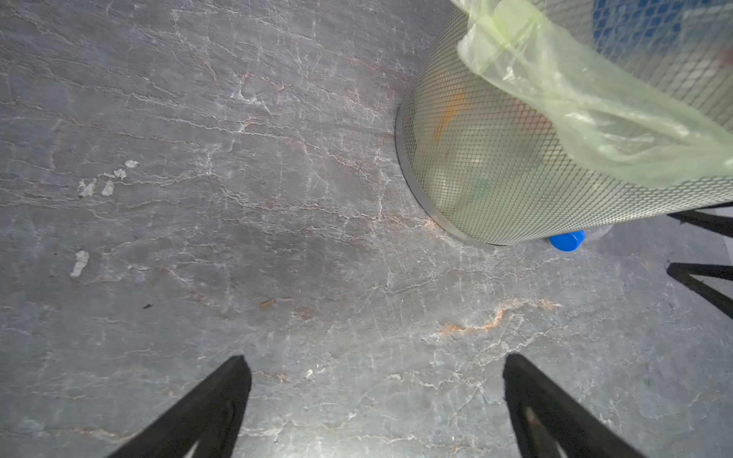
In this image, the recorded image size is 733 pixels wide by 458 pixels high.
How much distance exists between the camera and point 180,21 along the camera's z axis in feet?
0.747

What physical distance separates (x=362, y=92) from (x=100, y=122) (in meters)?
0.219

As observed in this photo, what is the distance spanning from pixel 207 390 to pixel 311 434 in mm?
142

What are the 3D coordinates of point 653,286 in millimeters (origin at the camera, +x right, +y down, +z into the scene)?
(425, 87, 388)

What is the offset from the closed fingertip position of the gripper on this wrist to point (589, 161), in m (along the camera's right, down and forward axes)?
(0.100, -0.078, 0.023)

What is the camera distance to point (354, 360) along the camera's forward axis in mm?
206

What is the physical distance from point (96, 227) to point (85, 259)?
0.020 meters

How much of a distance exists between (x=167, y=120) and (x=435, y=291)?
10.43 inches

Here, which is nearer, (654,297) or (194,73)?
(194,73)

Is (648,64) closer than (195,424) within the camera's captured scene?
No

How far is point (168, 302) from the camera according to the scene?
0.173 m

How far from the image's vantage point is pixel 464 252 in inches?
10.80

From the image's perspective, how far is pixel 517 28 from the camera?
123 mm

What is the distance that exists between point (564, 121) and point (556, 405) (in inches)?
4.35

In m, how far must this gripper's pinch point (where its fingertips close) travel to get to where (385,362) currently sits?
0.133

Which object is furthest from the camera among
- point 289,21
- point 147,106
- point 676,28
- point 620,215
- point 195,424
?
point 289,21

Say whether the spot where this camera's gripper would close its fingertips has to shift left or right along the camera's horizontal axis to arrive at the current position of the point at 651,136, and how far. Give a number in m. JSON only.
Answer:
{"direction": "right", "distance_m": 0.115}

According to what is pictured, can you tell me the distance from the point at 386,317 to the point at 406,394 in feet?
0.195

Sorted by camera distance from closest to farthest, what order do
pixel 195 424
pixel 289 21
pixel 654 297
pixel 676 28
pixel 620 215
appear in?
pixel 195 424
pixel 676 28
pixel 620 215
pixel 289 21
pixel 654 297

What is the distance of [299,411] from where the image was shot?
183 millimetres

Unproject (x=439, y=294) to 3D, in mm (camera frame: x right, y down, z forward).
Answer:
(66, 63, 250)

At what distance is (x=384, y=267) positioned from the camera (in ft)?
0.775

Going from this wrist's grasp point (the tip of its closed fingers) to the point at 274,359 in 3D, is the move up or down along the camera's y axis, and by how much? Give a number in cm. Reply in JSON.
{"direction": "down", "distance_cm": 4.0}

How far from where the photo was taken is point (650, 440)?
0.984 ft

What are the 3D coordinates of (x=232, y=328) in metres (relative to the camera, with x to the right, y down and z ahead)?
(-0.098, 0.068, 0.182)

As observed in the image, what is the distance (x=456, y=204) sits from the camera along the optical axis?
234mm

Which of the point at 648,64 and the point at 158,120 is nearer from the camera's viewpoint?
the point at 648,64
